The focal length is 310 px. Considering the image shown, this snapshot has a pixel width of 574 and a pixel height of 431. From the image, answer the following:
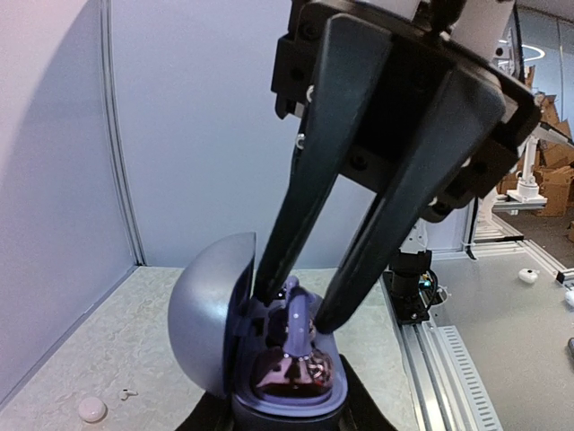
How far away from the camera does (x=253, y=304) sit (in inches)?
3.33

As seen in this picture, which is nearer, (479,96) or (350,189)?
(479,96)

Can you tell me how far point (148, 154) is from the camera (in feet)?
2.70

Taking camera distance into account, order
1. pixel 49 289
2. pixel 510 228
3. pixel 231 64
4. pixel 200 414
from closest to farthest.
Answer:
pixel 200 414, pixel 49 289, pixel 231 64, pixel 510 228

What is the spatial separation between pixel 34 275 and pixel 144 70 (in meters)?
0.61

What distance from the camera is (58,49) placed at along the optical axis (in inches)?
21.25

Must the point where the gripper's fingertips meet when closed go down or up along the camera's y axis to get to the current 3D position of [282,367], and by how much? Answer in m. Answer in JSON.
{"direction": "up", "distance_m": 0.020}

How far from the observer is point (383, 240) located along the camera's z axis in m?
0.07

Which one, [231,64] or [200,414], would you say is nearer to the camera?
[200,414]

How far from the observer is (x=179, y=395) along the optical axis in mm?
422

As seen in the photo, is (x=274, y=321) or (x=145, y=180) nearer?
(x=274, y=321)

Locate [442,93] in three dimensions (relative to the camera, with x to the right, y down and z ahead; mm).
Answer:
(43, -32, 71)

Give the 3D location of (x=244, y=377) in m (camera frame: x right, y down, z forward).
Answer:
(-0.009, 0.037, 0.061)

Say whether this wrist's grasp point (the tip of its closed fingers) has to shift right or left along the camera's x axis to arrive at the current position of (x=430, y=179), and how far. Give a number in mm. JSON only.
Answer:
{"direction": "right", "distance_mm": 35}

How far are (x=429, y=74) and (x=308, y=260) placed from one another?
2.684ft

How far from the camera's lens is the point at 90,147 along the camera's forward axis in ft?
2.33

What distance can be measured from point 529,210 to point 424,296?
0.92m

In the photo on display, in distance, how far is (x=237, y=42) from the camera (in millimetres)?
700

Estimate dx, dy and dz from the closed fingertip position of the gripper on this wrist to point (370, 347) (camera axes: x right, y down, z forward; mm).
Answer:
(158, 195, 415)

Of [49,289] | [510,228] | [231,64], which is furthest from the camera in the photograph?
[510,228]

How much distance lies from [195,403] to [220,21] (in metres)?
0.85

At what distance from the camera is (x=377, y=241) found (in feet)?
0.23

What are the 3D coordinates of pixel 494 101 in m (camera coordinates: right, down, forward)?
(0.060, -0.031, 0.069)

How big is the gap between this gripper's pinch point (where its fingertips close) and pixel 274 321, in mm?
29

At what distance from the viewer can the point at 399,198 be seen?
0.07 metres

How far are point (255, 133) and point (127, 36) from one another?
493mm

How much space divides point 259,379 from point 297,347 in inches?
0.43
